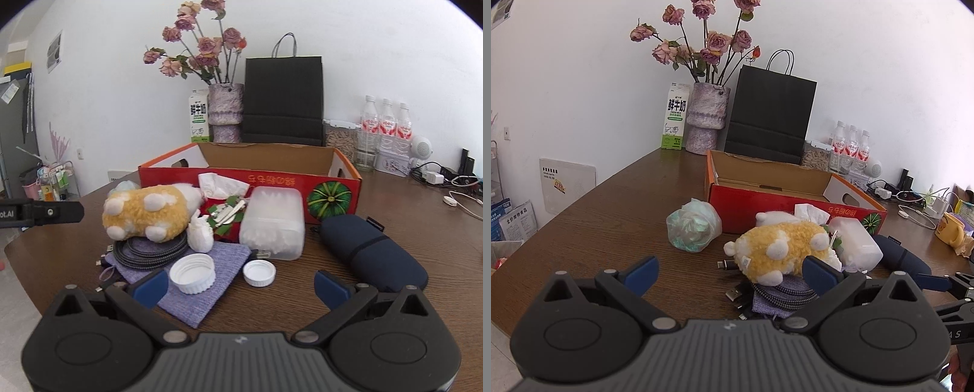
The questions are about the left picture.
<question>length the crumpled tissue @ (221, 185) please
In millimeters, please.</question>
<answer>I'd say 63 mm.</answer>
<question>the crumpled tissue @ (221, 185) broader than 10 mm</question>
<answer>yep</answer>
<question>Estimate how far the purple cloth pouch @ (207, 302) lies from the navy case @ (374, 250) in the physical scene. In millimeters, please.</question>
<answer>I get 166 mm.</answer>
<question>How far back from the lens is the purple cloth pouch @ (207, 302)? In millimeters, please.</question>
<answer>About 176 mm.</answer>
